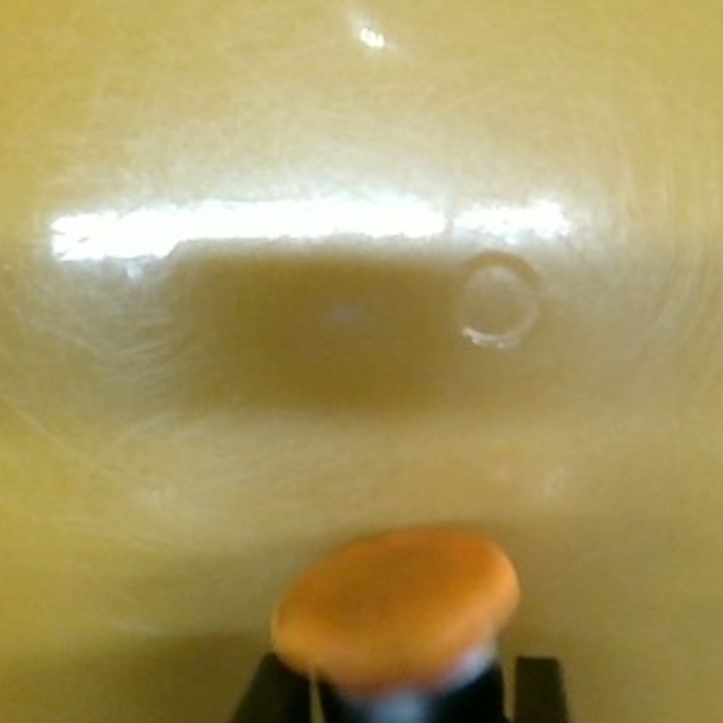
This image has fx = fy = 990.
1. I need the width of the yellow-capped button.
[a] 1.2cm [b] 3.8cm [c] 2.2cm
[b]
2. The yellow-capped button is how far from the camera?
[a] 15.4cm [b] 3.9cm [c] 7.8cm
[a]
